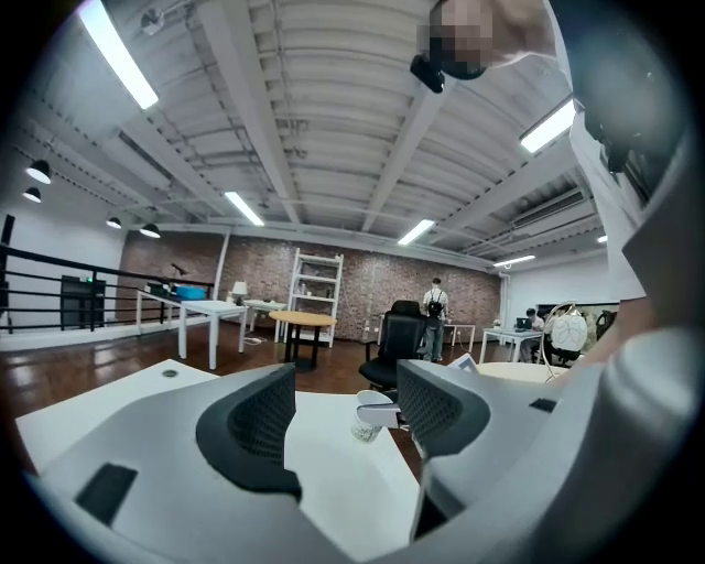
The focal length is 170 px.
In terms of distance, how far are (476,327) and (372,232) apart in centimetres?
465.1

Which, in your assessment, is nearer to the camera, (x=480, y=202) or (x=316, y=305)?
(x=480, y=202)

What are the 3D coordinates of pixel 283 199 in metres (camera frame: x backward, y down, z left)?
(-2.659, -1.395, 1.152)

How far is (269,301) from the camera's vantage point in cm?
362.5

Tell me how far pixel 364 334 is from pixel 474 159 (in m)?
4.223

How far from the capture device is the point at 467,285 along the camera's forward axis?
4759 millimetres

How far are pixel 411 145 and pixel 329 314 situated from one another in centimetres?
376.7

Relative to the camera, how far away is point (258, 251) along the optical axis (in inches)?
161.36

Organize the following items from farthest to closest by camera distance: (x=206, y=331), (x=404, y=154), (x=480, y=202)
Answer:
1. (x=206, y=331)
2. (x=480, y=202)
3. (x=404, y=154)

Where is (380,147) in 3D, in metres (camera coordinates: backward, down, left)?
(-1.803, -1.714, -0.409)

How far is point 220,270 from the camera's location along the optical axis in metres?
3.846

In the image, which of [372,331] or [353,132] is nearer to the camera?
[353,132]

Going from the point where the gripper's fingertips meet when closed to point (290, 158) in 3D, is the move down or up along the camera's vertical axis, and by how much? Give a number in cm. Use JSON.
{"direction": "up", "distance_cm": 188.3}

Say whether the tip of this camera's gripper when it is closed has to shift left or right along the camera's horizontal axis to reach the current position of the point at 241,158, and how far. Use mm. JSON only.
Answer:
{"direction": "left", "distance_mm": 1706}

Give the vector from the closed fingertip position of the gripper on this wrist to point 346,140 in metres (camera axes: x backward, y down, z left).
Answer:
(-1.649, -1.825, 0.041)

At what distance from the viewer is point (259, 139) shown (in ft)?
4.508

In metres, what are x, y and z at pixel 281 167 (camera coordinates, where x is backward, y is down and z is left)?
(-2.034, -1.599, 0.972)

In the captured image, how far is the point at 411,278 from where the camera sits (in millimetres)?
4540

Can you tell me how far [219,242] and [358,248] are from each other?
12.943ft

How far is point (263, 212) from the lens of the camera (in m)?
3.831

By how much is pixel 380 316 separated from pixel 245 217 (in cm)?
444.5

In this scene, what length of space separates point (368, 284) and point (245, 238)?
3.622 metres

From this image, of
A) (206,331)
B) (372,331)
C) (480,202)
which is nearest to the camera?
(480,202)

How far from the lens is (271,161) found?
1.745 meters

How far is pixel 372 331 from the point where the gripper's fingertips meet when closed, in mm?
4400

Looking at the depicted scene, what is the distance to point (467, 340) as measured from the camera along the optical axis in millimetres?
4555

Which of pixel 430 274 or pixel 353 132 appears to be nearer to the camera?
pixel 353 132
